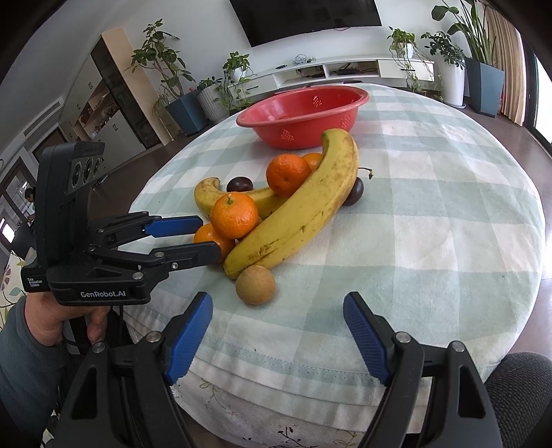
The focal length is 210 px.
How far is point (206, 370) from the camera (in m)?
0.121
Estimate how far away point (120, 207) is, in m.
1.823
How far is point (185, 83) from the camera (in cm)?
189.2
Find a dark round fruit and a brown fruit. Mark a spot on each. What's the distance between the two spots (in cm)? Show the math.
Dark round fruit: pixel (238, 184), depth ≈ 22.5 cm
Brown fruit: pixel (255, 283), depth ≈ 13.7 cm
Offset across the image ≈ 9.4 cm
Depth offset = 22.5 - 13.7 = 8.8 cm
Total distance = √(offset across the image² + depth offset²) = √(9.4² + 8.8²) = 12.9 cm
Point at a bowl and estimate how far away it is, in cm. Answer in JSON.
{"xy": [288, 120], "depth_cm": 20.0}
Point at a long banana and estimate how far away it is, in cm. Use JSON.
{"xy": [294, 224], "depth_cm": 14.4}
